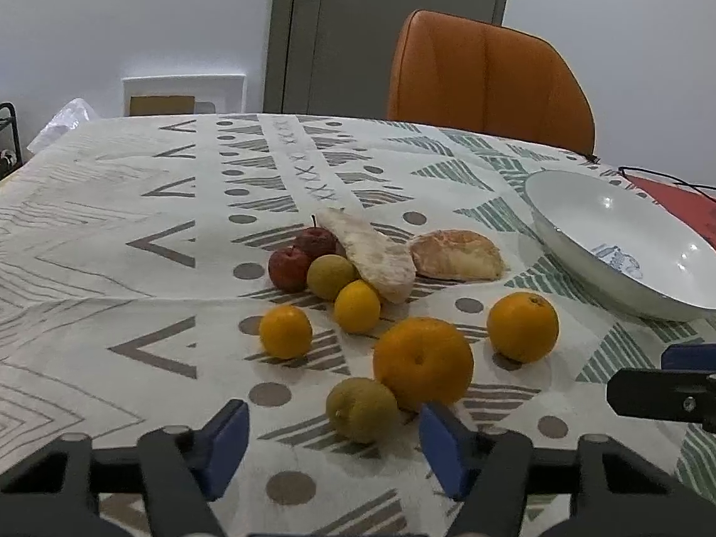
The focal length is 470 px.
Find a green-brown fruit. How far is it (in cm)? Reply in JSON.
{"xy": [360, 410], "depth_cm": 17.8}
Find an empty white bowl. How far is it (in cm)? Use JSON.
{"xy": [673, 281], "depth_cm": 32.9}
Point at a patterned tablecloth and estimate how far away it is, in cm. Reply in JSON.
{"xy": [27, 286], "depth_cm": 23.0}
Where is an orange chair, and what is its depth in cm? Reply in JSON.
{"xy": [489, 73], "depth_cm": 80.7}
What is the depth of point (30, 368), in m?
0.185
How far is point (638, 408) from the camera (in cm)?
15.3
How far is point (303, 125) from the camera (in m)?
0.503
